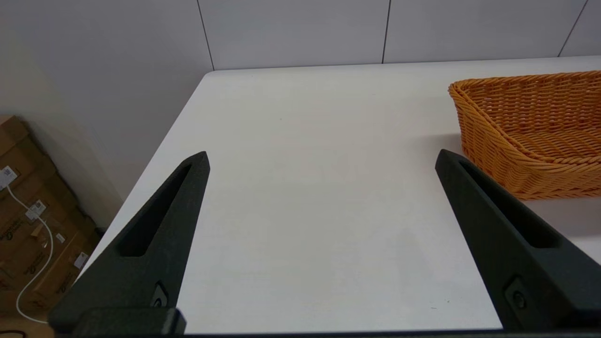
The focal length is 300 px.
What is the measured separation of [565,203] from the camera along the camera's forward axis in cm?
36.6

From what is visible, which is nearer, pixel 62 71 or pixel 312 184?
pixel 312 184

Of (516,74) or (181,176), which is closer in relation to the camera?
(181,176)

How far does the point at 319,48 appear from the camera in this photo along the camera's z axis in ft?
2.25

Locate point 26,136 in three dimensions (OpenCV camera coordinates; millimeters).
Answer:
(-776, -102, 835)

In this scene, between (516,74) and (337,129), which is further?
(516,74)

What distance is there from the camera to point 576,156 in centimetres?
42.4

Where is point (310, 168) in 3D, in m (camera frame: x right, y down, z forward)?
(0.007, -0.007, 0.434)

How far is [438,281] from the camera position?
29.8 centimetres

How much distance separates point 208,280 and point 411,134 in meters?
0.37

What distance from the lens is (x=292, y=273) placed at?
308 mm

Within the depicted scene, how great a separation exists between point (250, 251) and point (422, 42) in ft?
2.04

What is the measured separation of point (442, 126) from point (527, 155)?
0.22m

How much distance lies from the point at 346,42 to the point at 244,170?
1.380 ft

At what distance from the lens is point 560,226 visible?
34.0 cm

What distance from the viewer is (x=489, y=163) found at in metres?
0.36

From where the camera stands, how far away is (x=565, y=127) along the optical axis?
47.3 centimetres
